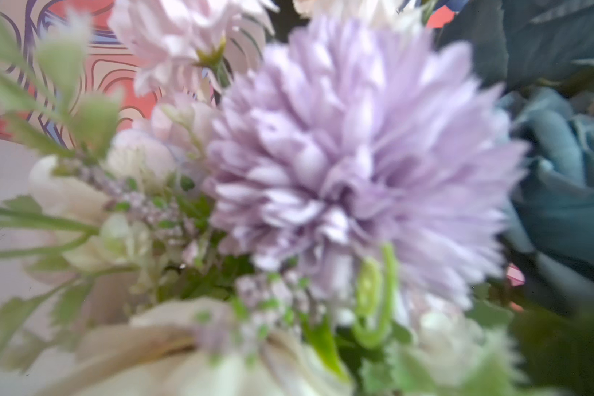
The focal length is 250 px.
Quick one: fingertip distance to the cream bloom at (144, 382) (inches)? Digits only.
2.1
